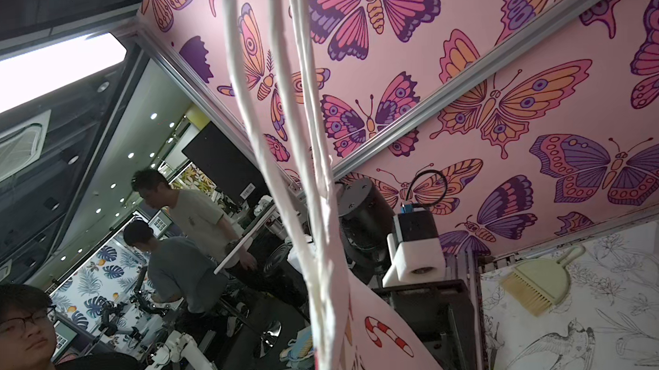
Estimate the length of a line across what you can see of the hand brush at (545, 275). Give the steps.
Actual size: about 15.0 cm
Edges: (520, 303), (572, 246)
Size in pixels = sqrt((572 - 520)^2 + (303 - 246)^2) = 77 px
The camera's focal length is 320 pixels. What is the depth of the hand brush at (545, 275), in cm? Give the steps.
Depth = focal length * actual size / size in pixels = 320 * 15.0 / 77 = 62.3 cm
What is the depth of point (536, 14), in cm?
50.8
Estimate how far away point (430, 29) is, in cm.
56.5
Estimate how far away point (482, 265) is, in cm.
80.2
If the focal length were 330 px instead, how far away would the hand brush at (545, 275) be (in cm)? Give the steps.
Depth = focal length * actual size / size in pixels = 330 * 15.0 / 77 = 64.3 cm
